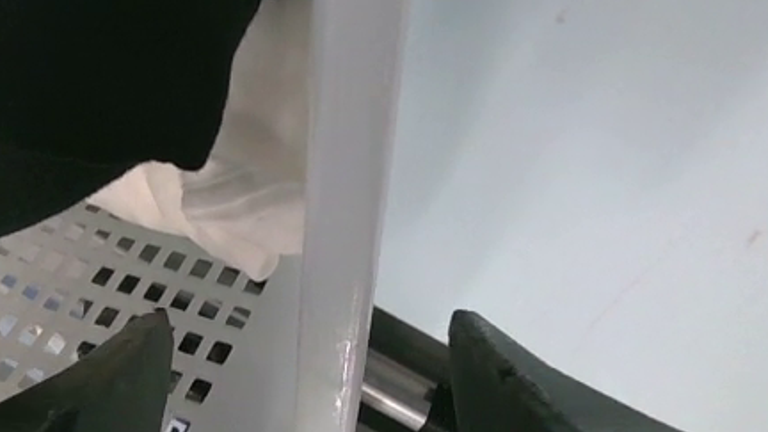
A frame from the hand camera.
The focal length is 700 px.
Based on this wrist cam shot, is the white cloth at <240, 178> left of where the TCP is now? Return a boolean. true
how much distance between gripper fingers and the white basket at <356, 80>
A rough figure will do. about 7 cm
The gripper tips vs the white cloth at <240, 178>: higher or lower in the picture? lower
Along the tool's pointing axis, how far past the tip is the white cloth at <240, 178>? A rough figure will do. about 5 cm
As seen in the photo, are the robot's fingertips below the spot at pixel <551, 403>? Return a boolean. false
